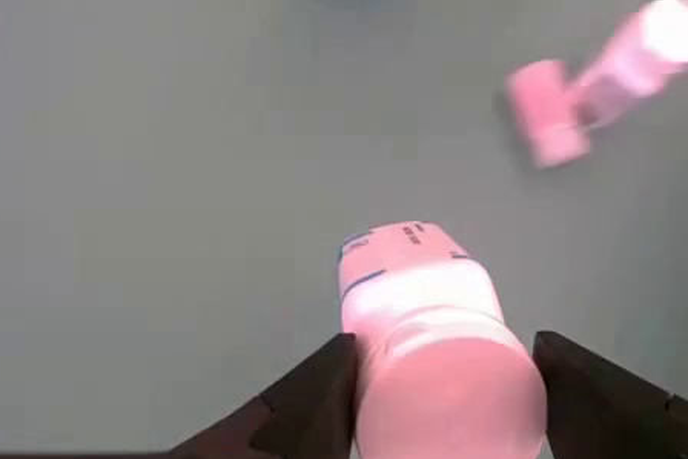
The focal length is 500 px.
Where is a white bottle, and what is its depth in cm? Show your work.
Location: (452, 393)
Opposite edges: (359, 374), (527, 353)
Size in pixels = √((527 - 359)² + (374 - 353)²) = 169 px
True size ≈ 3.1 cm
Distance = focal length × true size / size in pixels = 500 × 3.1 / 169 = 9.2 cm
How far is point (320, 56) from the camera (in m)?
0.31
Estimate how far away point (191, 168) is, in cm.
28.5
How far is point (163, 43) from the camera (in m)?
0.29
